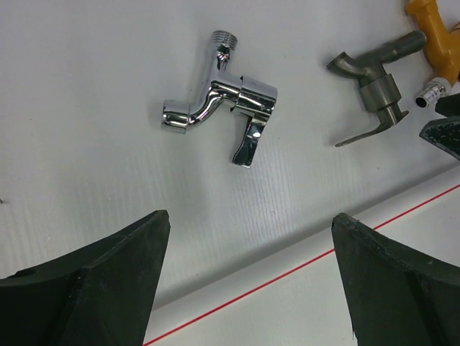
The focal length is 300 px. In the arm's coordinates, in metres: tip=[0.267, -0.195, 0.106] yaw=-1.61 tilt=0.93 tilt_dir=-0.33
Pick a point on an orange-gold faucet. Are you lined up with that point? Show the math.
Orange-gold faucet: pixel (445, 49)
Going straight down, the gripper lands at: (209, 207)
Error right in the image ≈ 0.226 m
Error up in the image ≈ 0.148 m
Image right, in the arm's axes = (cos(yaw), sin(yaw)) = (cos(-1.61), sin(-1.61)) = (-0.039, -0.999)
Image up, in the arm's axes = (-sin(yaw), cos(yaw)) = (0.999, -0.039)
Move = error right × image right + error up × image up = 0.226 × (-0.039, -0.999) + 0.148 × (0.999, -0.039) = (0.139, -0.232) m
New position = tip + move = (0.267, -0.195) + (0.139, -0.232) = (0.406, -0.427) m
Length of the move = √(0.139² + (-0.232)²) = 0.270 m
Lined up (within 0.02 m)? 0.270 ≥ 0.02, so no
